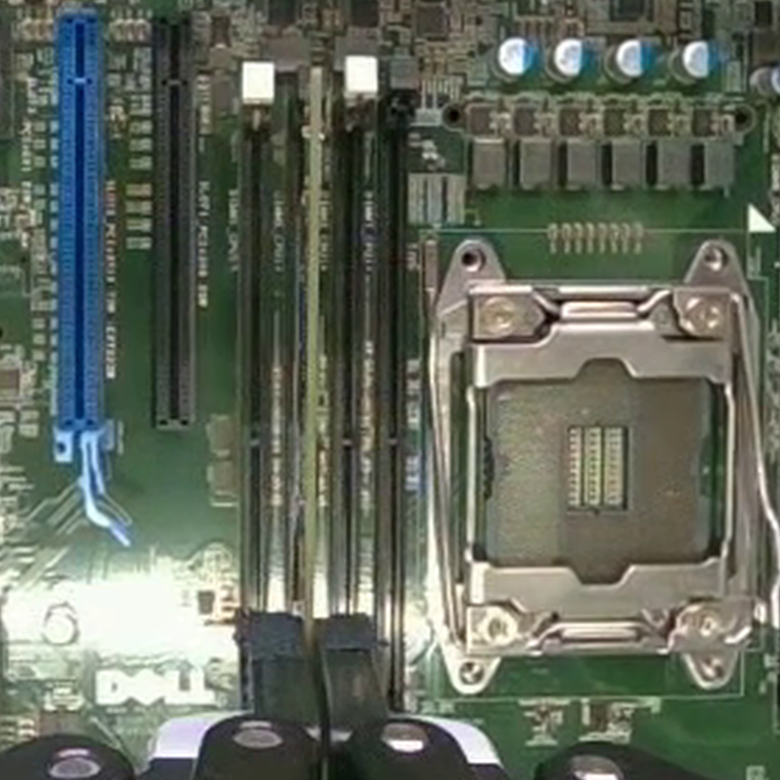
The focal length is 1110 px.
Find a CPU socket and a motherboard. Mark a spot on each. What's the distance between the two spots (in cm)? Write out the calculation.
CPU socket: at (599, 479), depth ~ 24.7 cm
Motherboard: at (132, 247), depth ~ 24.7 cm
Offset across the image ~ 11.7 cm
Depth offset = 24.7 - 24.7 = 0.0 cm
Straight-line distance = sqrt(offset across the image**2 + depth offset**2) = sqrt(11.7**2 + 0.0**2) = 11.7 cm
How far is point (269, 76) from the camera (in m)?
0.229
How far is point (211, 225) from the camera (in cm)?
24.7
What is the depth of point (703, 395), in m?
0.247
